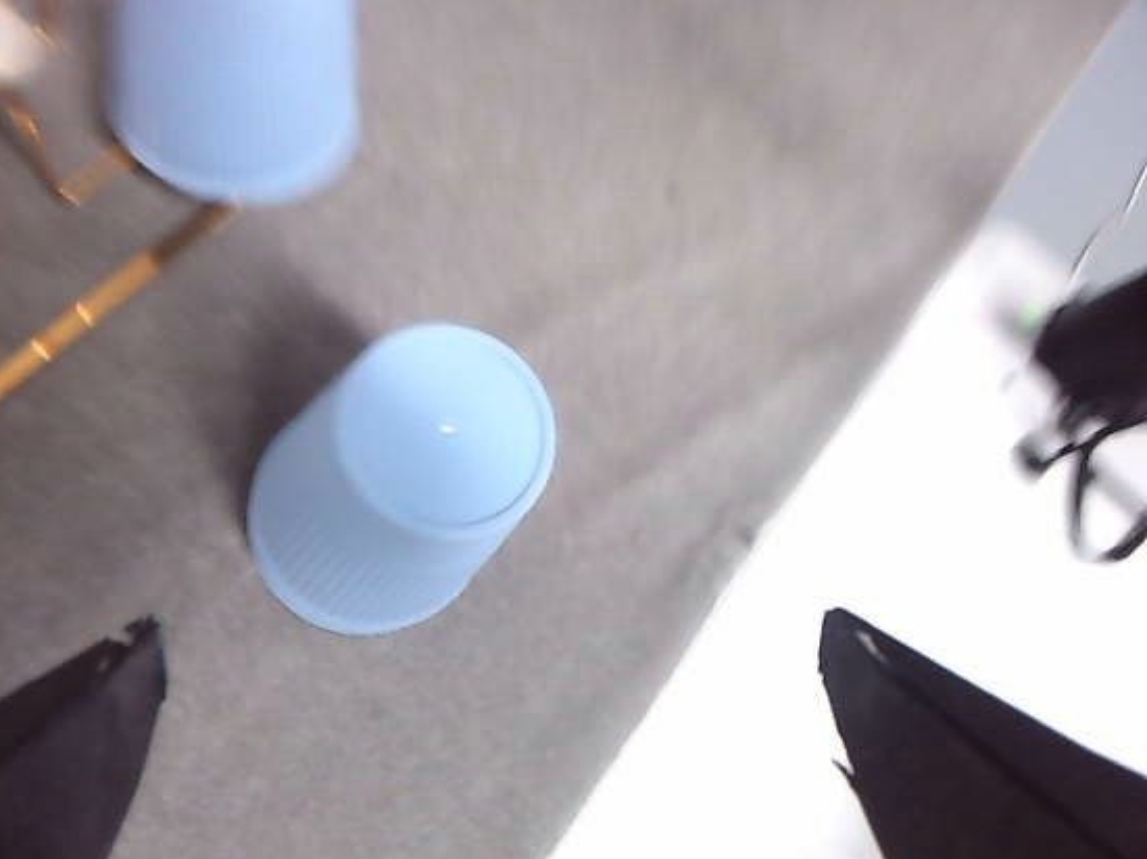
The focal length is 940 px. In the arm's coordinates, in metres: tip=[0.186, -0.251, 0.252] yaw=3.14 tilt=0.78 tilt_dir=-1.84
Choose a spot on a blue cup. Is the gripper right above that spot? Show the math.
Blue cup: pixel (232, 67)
Where the gripper would land: (335, 739)
Gap right in the image ≈ -0.050 m
Gap up in the image ≈ 0.184 m
Image right, in the arm's axes = (cos(yaw), sin(yaw)) = (cos(3.14), sin(3.14)) = (-1.000, 0.002)
Image up, in the arm's axes = (-sin(yaw), cos(yaw)) = (-0.002, -1.000)
Move = gap right · image right + gap up · image up = -0.050 · (-1.000, 0.002) + 0.184 · (-0.002, -1.000) = (0.050, -0.184) m
Target = tip + move = (0.186, -0.251) + (0.050, -0.184) = (0.236, -0.435) m
Distance to move = √(0.050² + (-0.184)²) = 0.191 m
Lined up (within 0.02 m)? 0.191 ≥ 0.02, so no
